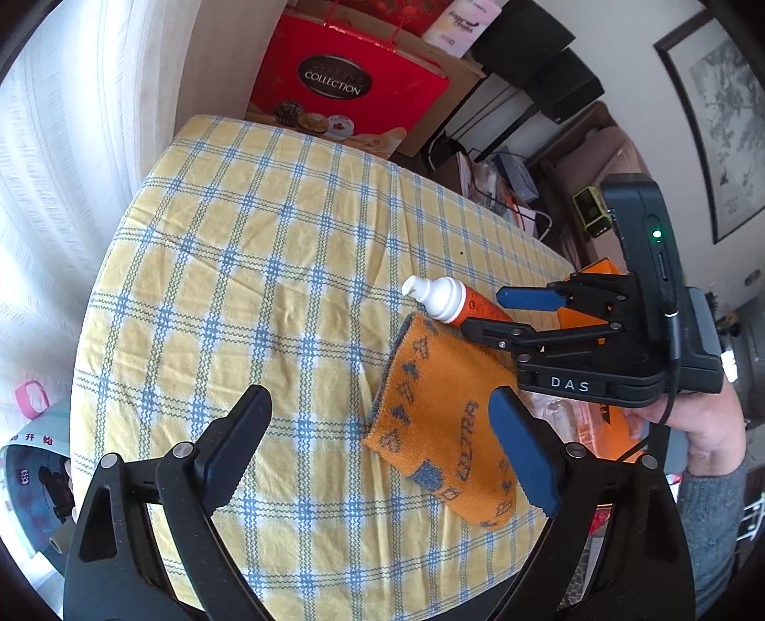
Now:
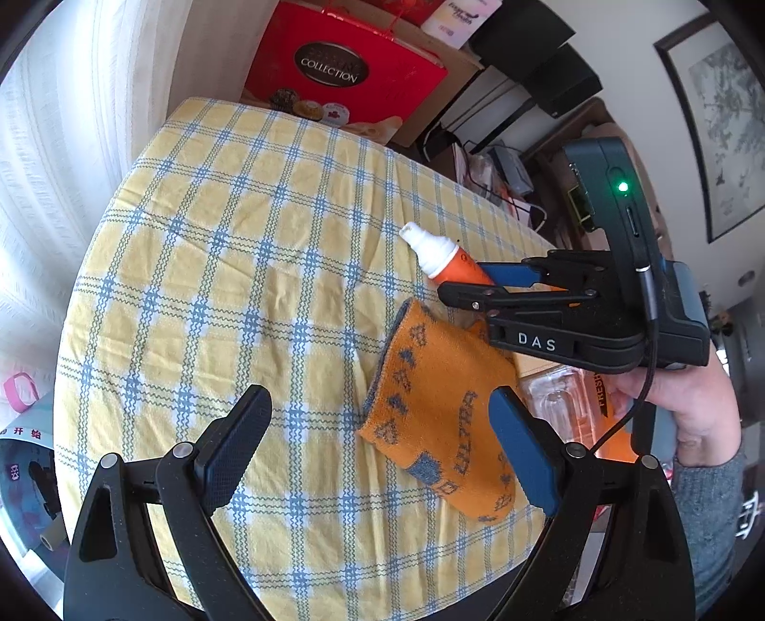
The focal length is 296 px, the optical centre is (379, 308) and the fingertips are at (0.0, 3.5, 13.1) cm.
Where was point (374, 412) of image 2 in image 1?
[378, 422]
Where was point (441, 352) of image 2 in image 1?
[443, 364]
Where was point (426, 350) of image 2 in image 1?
[429, 363]
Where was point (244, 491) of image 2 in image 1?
[255, 496]
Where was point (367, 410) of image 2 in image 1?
[372, 420]
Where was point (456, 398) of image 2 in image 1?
[458, 408]
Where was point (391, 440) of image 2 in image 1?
[394, 449]
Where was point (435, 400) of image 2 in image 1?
[437, 410]
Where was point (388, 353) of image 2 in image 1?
[392, 366]
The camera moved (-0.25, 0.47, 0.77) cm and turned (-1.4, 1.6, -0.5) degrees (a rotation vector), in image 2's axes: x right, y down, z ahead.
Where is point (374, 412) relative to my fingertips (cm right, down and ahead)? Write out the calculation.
In image 1: (378, 422)
Lens distortion: small
With the camera's turn undone = (378, 422) rotated by (1.4, -1.6, 0.5) degrees = (369, 414)
Disparity in x = 369 − 374 = -5 px, too small to triangulate
Depth by eye ≈ 14.0 cm
Right of the camera ≈ -0.3 cm
Down from the camera ≈ 5.2 cm
From the fingertips = (right, down, depth) − fingertips = (-0.3, 5.2, 14.0) − (0.0, 3.5, 13.1) = (-0.3, 1.7, 0.9) cm
Between the fingers? no
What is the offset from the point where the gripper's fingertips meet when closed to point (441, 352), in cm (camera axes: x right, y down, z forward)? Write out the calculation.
In image 1: (443, 364)
Lens distortion: small
With the camera's turn undone = (443, 364) rotated by (1.4, -1.6, 0.5) degrees = (434, 357)
Disparity in x = 434 − 441 = -7 px, too small to triangulate
Depth by eye ≈ 18.0 cm
Right of the camera = (x − centre x) × depth / focal length = (441 − 379) × 18.0 / 296 = 3.8 cm
Down from the camera = (y − centre y) × depth / focal length = (352 − 308) × 18.0 / 296 = 2.7 cm
From the fingertips = (right, down, depth) − fingertips = (3.8, 2.7, 18.0) − (0.0, 3.5, 13.1) = (3.8, -0.8, 4.9) cm
Between the fingers? no
